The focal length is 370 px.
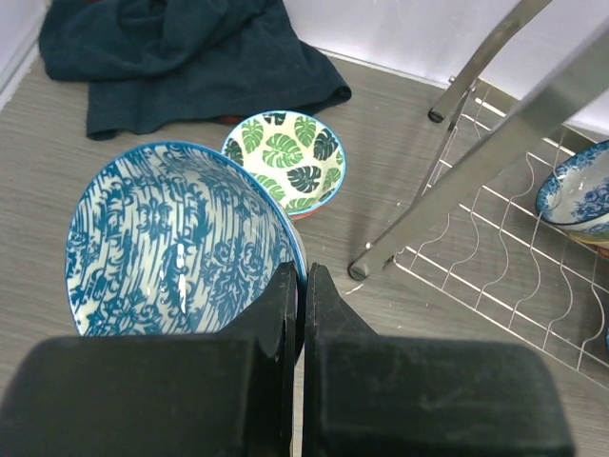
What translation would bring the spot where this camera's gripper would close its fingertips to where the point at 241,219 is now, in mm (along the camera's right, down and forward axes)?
(-26, -22, 19)

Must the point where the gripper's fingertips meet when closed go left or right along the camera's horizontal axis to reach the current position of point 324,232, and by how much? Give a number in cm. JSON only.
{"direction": "right", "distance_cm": 2.4}

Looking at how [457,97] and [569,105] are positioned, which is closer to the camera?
[569,105]

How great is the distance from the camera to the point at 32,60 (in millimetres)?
442

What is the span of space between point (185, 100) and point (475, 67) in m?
0.340

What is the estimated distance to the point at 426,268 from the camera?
16.76 inches

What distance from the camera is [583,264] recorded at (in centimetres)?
46.5

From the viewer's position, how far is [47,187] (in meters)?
0.387

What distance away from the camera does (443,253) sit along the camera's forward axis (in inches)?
17.21

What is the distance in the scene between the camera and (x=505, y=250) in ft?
1.485

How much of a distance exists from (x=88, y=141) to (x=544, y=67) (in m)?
0.597

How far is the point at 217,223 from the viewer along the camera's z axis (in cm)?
17.3

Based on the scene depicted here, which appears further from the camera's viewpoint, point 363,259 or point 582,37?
point 582,37

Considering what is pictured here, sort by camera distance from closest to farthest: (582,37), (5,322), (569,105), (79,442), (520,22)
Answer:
(79,442) → (569,105) → (5,322) → (520,22) → (582,37)

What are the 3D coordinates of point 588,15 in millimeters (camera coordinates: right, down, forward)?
(340, -257, 443)

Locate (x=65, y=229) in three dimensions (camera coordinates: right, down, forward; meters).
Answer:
(-0.243, 0.000, 0.374)

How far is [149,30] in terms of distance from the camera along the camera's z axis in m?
0.442

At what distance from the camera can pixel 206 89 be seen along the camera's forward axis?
43.5cm

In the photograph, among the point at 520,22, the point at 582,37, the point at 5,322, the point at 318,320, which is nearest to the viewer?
the point at 318,320

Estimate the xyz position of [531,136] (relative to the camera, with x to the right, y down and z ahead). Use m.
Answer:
(0.112, -0.046, 0.182)

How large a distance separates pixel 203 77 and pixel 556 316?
50.0cm

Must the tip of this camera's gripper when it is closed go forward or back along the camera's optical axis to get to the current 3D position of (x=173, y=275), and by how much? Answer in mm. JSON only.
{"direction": "forward", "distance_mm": 31}

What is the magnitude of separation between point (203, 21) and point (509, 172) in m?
0.431

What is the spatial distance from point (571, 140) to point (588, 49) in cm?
48.4

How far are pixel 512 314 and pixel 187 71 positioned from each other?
1.539 feet

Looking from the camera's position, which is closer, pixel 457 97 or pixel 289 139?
pixel 289 139

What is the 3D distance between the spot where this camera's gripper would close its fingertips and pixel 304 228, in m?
0.271
